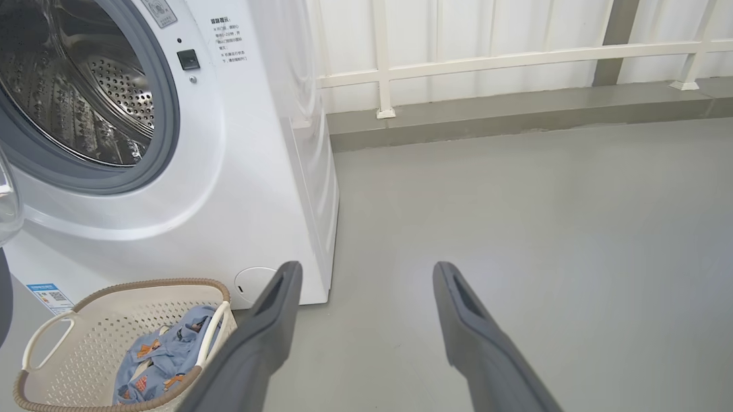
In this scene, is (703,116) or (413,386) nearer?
(413,386)

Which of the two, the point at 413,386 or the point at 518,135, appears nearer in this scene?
the point at 413,386

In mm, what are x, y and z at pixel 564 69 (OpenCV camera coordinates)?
(750, -521, 1279)

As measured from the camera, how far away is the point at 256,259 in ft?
1.781

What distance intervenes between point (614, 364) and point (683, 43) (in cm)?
118.0

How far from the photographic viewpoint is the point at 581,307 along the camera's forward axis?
0.564 meters

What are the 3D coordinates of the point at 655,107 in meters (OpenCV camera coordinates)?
(0.953, -0.326, 1.097)

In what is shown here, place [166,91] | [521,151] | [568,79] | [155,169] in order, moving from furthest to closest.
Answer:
1. [568,79]
2. [521,151]
3. [155,169]
4. [166,91]

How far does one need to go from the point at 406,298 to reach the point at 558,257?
31.9 cm

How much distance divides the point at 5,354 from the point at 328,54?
1.145 metres

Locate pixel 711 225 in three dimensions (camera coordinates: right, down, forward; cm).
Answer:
(72.1, 4.1, 68.2)

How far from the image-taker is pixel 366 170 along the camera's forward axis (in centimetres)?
106.8

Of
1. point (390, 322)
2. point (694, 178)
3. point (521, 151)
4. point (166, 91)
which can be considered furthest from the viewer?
point (521, 151)

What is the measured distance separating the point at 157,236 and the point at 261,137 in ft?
0.844

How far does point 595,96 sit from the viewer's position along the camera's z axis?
3.936 ft

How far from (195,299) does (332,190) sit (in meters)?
0.371

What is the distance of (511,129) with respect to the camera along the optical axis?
117.7cm

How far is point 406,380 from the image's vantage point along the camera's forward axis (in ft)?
1.613

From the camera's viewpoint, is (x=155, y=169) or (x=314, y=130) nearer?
(x=155, y=169)

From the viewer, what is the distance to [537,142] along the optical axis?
109.4 cm

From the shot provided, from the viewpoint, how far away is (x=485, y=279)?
63.9 centimetres

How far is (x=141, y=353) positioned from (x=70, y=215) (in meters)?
0.248

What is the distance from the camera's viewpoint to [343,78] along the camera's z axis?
1136 mm
